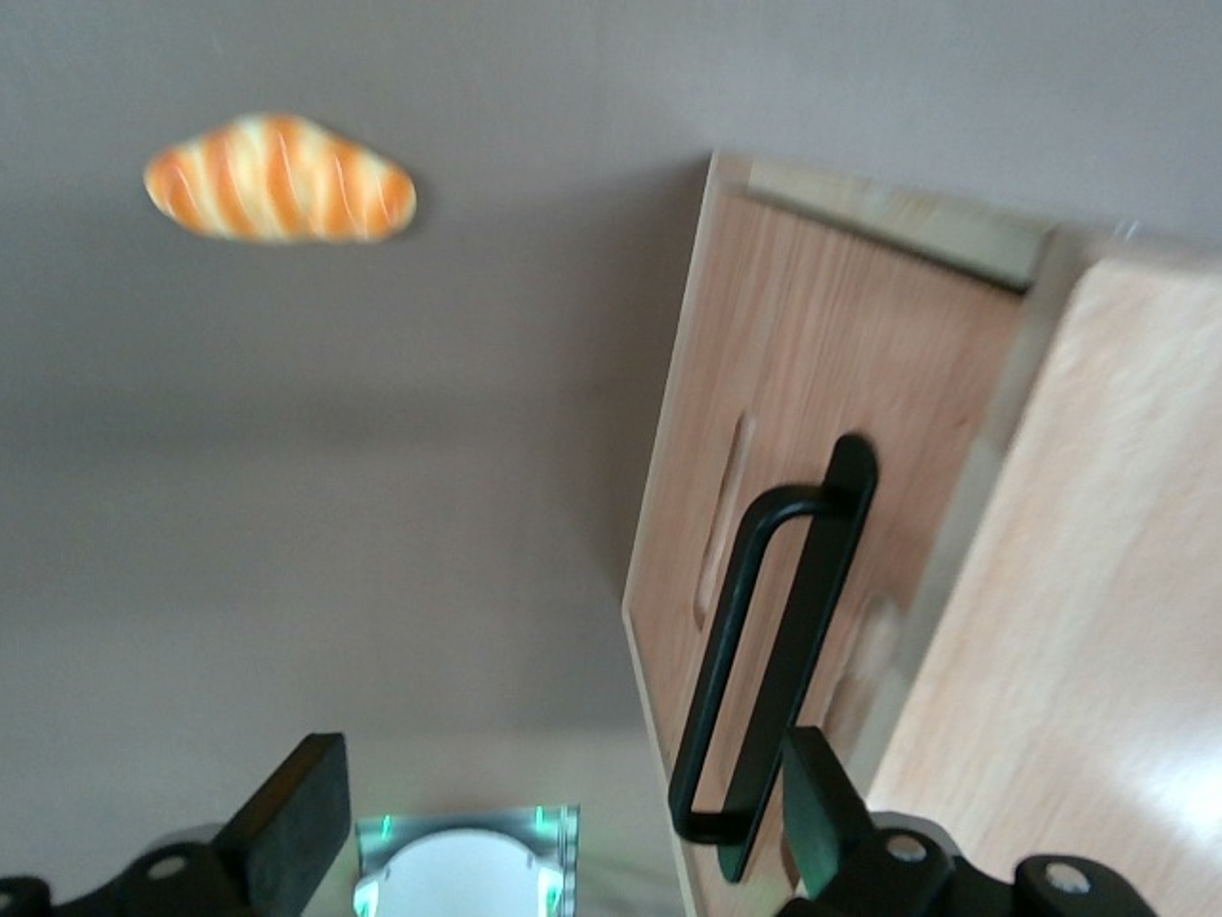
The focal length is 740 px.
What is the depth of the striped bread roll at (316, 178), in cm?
38.0
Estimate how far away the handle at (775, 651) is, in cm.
26.7
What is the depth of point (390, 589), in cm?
55.0
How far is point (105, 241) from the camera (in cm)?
42.3
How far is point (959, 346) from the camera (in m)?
0.20
